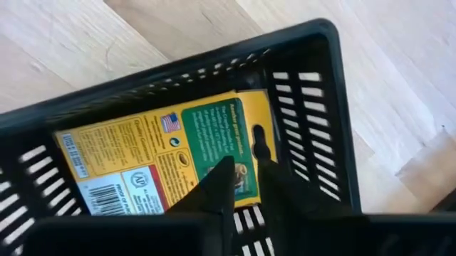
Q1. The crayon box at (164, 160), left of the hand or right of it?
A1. left

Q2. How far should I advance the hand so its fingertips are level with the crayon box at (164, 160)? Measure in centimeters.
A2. 1.9 cm

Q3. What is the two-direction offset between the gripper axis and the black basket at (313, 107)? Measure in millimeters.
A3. 30 mm right / 26 mm up

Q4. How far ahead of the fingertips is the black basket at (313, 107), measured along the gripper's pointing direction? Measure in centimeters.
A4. 0.9 cm

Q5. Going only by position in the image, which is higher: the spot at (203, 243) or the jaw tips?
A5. the jaw tips

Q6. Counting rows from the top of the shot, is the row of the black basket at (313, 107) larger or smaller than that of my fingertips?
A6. smaller

